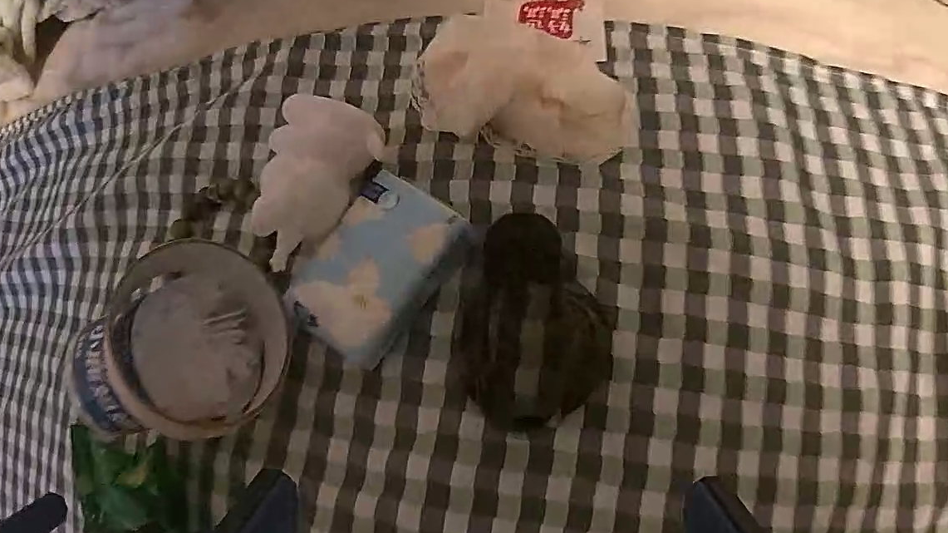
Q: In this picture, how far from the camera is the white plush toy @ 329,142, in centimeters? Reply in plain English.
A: The distance from the camera to the white plush toy @ 329,142 is 18.3 centimeters.
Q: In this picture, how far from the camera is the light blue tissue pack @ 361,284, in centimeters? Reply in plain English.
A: The distance from the camera to the light blue tissue pack @ 361,284 is 18.1 centimeters.
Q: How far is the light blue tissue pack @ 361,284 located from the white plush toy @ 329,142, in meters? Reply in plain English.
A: Taking depth into account, the light blue tissue pack @ 361,284 and the white plush toy @ 329,142 are 0.059 meters apart.
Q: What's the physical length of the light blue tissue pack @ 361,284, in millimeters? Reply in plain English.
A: The length of the light blue tissue pack @ 361,284 is about 67 millimeters.
